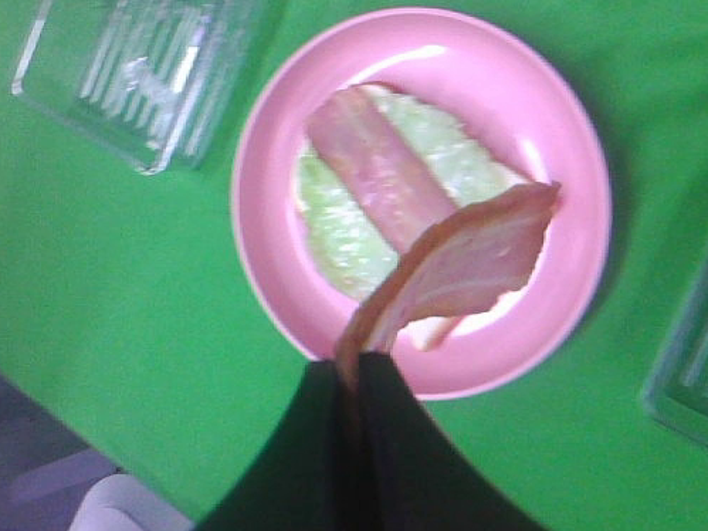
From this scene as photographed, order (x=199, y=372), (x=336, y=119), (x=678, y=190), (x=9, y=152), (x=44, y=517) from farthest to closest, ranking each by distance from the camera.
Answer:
(x=44, y=517)
(x=9, y=152)
(x=199, y=372)
(x=336, y=119)
(x=678, y=190)

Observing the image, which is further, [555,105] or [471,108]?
[471,108]

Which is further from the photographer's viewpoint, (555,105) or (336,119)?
(336,119)

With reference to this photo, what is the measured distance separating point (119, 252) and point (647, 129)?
0.34 meters

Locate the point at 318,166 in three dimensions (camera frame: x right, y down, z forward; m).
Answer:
(-0.020, -0.055, 0.391)

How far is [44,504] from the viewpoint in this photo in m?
1.05

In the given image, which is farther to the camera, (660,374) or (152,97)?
(152,97)

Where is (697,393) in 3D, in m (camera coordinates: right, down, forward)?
(0.166, 0.062, 0.354)

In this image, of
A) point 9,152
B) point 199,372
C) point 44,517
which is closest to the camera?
point 199,372

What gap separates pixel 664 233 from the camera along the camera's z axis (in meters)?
0.36

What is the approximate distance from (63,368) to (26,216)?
0.374 feet

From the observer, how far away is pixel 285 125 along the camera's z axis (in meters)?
0.42

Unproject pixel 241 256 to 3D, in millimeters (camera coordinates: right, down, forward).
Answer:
(-65, -5, 411)

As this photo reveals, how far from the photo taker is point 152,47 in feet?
1.54

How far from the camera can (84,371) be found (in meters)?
0.50

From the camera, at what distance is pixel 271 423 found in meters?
0.44

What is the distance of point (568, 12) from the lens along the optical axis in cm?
37.5

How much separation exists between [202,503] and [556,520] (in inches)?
8.60

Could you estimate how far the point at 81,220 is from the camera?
497 mm

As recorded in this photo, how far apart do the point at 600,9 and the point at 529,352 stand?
182 mm

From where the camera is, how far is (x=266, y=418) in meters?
0.45

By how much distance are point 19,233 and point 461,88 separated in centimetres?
34.0
